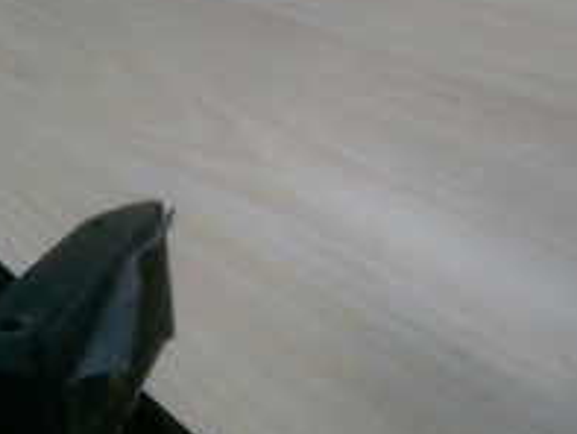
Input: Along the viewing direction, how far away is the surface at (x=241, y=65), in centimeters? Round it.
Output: 20 centimeters
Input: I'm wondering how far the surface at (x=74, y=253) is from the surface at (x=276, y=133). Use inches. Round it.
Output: 4 inches
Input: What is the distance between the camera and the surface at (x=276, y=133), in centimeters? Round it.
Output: 18 centimeters
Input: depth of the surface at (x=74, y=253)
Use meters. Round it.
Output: 0.08 meters
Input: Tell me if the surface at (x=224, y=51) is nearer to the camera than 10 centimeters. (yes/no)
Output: no
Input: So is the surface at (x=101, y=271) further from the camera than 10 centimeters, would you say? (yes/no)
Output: no
